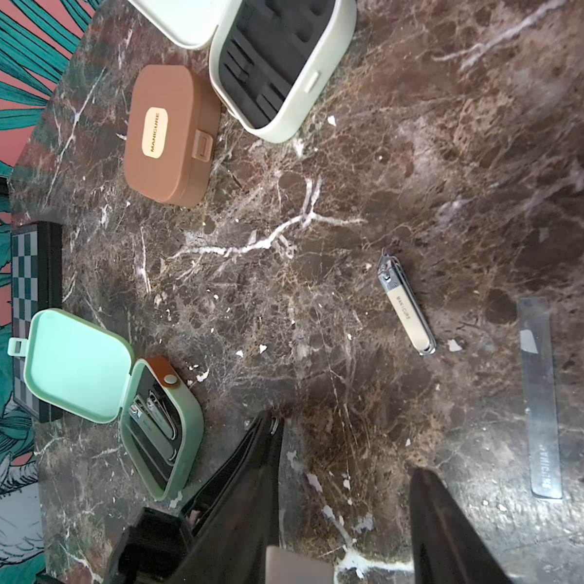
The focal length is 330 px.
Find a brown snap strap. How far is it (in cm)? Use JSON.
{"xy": [166, 376], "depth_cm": 31.6}
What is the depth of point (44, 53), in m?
0.482
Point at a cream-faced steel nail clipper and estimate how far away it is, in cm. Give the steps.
Location: (406, 305)
Edges: (382, 257), (429, 354)
Size in pixels = sqrt((429 - 382)^2 + (354 - 257)^2) = 108 px
Physical size ≈ 5.8 cm
Distance from the camera = focal length * physical size / size in pixels = 330 * 5.8 / 108 = 17.7 cm
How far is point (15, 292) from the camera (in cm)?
54.9
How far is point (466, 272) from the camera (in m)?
0.176
